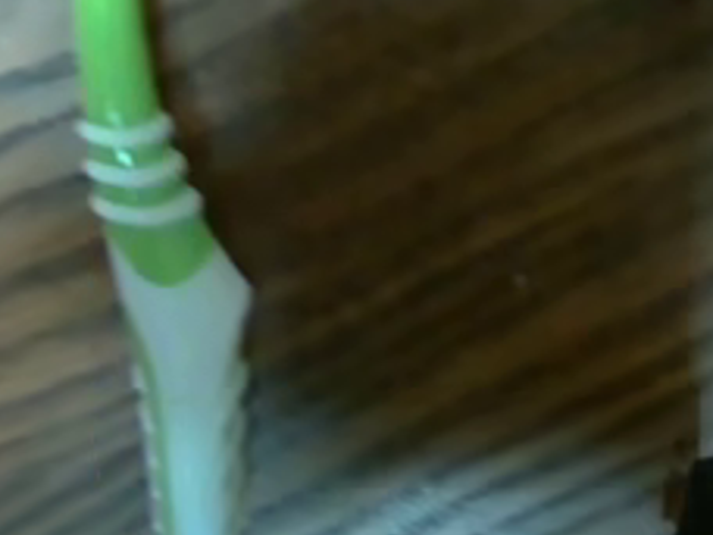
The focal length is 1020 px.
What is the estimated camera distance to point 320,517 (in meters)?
0.108

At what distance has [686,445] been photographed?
0.106 metres

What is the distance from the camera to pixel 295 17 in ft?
0.302

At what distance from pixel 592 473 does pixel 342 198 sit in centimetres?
3.8

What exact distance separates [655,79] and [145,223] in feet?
0.158

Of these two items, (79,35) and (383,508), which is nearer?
(79,35)

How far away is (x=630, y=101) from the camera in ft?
0.311

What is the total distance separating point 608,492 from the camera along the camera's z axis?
0.107 m

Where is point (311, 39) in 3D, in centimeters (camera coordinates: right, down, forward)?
(-0.4, -2.1, 9.3)

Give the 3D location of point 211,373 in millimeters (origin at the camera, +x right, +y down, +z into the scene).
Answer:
(-14, 10, 96)

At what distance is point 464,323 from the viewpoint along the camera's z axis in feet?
0.333

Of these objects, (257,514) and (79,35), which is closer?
(79,35)

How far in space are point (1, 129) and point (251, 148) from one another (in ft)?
0.080

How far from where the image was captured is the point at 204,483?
101mm

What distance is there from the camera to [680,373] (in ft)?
0.338

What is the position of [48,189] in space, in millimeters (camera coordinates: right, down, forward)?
(-30, -8, 97)

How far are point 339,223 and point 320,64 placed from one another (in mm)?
16

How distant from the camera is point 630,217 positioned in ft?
0.322

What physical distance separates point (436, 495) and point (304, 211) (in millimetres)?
33

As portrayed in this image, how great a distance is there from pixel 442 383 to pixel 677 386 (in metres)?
0.023
